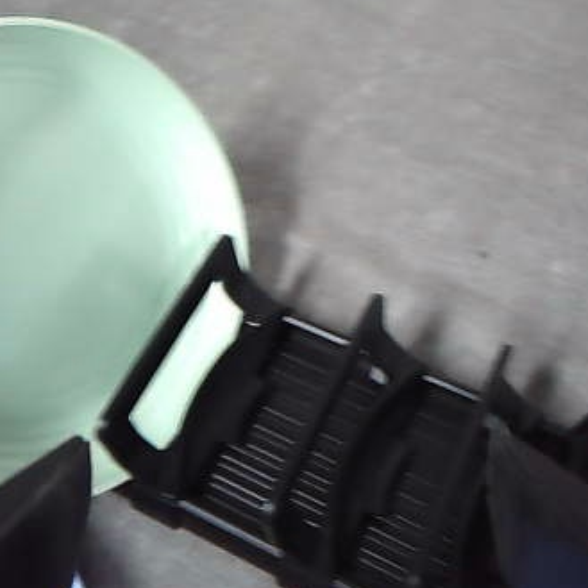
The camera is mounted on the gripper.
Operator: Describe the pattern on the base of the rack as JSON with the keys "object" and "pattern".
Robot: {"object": "rack", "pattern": "parallel slats"}
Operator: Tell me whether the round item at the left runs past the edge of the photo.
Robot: Yes, it's cut off at the left.
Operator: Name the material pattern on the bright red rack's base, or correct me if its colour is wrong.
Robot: The rack is black, not red.
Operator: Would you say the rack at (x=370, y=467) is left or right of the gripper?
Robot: right
